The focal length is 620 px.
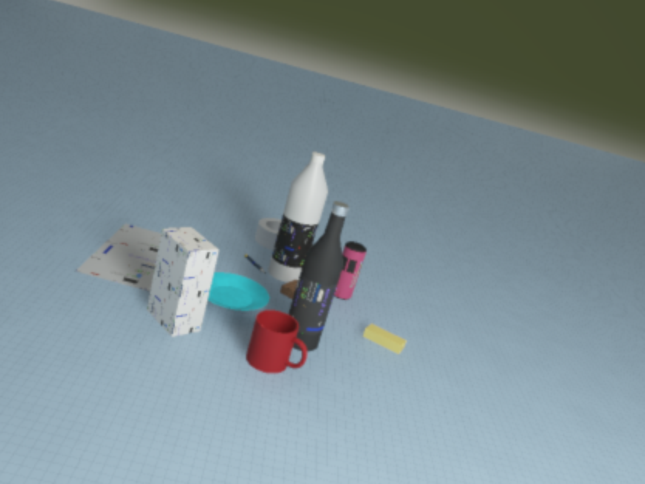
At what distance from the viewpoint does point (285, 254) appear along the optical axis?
1.453m

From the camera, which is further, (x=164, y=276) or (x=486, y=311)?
(x=486, y=311)

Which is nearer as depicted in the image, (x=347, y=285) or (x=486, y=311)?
(x=347, y=285)

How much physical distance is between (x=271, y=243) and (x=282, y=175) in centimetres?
71.1

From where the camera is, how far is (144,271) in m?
1.333

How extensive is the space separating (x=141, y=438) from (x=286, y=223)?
66.7 cm

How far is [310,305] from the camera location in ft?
3.864

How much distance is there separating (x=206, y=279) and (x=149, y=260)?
1.033ft

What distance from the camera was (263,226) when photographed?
5.366 feet

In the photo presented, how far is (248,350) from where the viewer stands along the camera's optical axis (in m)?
1.131

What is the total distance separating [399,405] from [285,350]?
0.774 feet

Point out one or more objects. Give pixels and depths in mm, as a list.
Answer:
- mug [273, 345]: 1093 mm
- bottle [299, 220]: 1419 mm
- plate [237, 293]: 1352 mm
- block [384, 339]: 1316 mm

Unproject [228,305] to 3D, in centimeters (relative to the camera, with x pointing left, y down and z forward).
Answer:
(19.9, 13.4, 129.1)

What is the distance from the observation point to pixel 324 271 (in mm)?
1151

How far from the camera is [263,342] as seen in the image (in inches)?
43.08

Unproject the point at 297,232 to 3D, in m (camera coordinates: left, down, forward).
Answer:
(0.059, -0.021, 1.430)

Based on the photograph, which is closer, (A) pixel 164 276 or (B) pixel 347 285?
(A) pixel 164 276

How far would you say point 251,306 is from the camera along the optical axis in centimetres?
129.8
